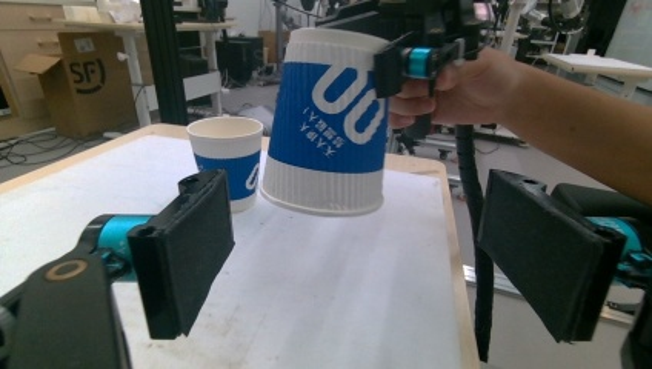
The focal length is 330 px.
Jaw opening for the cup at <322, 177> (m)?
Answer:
About 0.061 m.
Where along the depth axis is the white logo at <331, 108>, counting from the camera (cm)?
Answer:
About 16.6 cm.
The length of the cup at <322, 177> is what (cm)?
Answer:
About 9.3 cm.
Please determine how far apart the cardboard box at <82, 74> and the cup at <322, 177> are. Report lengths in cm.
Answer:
About 252.1 cm.
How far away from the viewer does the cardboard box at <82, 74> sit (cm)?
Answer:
About 206.8 cm.
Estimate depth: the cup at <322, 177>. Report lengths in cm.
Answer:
About 17.3 cm.
